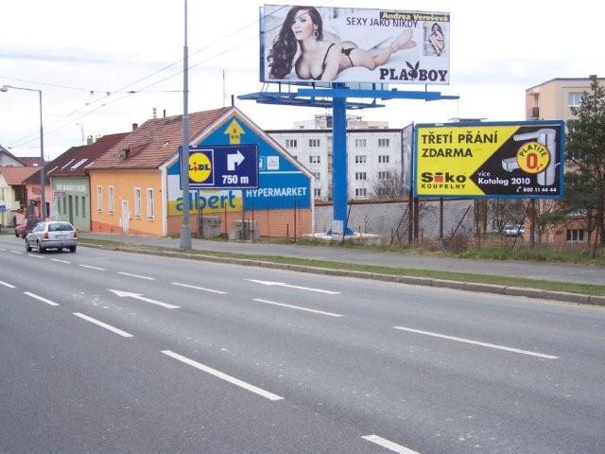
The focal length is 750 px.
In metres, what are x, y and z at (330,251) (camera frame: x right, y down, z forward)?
(0.98, 0.85, 26.27)

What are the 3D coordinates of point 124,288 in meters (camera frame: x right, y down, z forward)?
(-4.06, 1.41, 17.02)

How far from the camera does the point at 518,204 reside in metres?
32.1

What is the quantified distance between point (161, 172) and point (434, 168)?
67.9 ft

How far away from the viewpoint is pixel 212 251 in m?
28.1

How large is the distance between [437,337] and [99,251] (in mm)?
25583

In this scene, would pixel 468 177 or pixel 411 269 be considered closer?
pixel 411 269

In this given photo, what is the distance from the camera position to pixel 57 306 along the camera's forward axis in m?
14.1

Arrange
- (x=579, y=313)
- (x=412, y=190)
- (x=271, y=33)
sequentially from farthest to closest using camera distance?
(x=271, y=33) → (x=412, y=190) → (x=579, y=313)

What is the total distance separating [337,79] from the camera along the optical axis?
32656mm

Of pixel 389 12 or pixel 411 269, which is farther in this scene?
pixel 389 12

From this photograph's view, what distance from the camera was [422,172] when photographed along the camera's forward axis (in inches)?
1017

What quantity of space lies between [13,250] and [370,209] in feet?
68.8

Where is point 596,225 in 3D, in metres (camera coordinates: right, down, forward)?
(11.14, -0.05, 28.33)

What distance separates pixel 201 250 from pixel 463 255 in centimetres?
1099

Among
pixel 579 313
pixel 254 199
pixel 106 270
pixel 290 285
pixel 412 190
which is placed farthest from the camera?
pixel 254 199

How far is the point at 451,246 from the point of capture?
23.5m

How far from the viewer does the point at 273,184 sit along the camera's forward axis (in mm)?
46562

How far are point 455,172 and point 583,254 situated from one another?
642 cm

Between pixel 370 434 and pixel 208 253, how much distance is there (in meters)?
21.3

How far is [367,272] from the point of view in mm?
18734

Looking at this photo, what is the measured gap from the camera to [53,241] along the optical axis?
3259 cm

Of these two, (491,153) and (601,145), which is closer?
(491,153)
